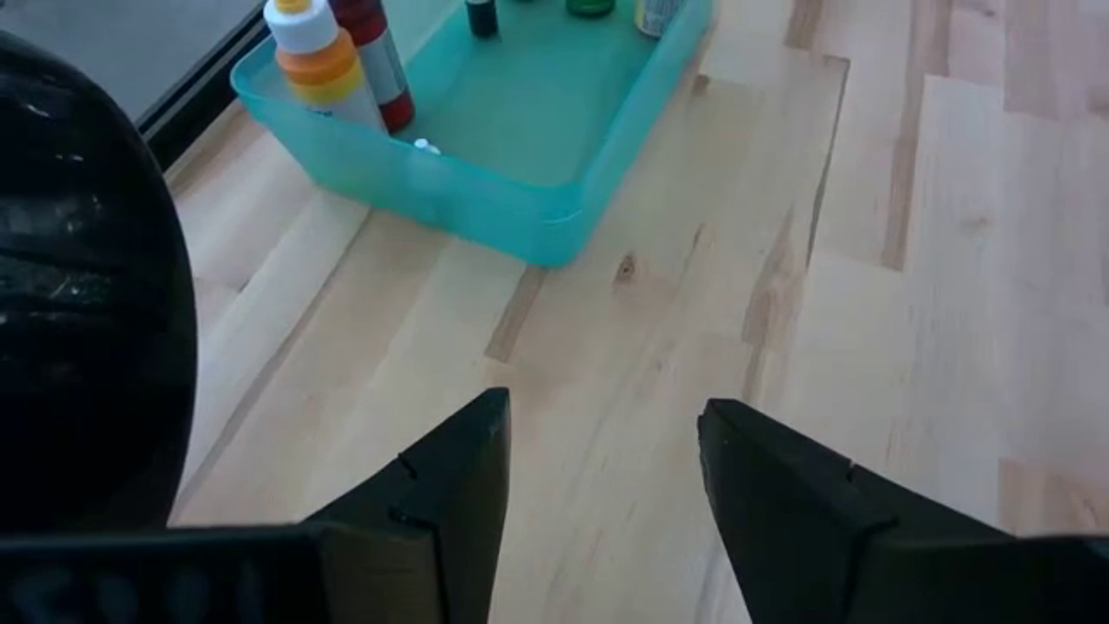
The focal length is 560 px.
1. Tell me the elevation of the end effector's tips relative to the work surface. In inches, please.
5.0
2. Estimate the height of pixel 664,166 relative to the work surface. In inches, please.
0.0
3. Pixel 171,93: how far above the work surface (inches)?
0.7
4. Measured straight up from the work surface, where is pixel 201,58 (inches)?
0.7
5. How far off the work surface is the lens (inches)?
9.1
